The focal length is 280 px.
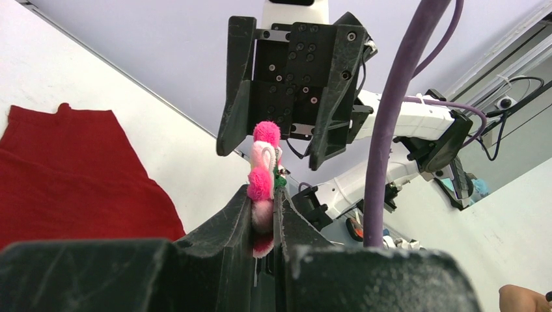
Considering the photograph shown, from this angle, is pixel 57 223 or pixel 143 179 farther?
pixel 143 179

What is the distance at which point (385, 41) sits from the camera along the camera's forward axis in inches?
26.69

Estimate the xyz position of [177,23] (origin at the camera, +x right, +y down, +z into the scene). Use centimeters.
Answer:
(-23.2, -32.6, 67.0)

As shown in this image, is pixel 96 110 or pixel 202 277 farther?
pixel 96 110

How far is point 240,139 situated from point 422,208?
9.051 ft

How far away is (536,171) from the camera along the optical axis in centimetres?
213.9

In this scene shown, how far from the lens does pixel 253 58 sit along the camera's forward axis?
0.242m

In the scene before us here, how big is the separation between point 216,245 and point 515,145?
2961 millimetres

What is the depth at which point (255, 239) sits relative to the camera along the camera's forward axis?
117 mm

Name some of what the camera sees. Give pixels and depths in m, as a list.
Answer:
- brooch [263, 159]: 0.124 m

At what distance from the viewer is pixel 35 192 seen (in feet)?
1.177

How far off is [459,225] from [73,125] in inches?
105.92

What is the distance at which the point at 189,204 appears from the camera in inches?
21.04

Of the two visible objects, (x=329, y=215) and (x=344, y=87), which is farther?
(x=329, y=215)

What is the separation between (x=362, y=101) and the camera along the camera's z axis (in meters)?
0.392

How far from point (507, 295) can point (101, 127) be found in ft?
3.942

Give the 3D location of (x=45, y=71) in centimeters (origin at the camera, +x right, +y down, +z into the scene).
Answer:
(-41.9, -16.2, 50.9)

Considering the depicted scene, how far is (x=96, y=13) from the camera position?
2.167ft
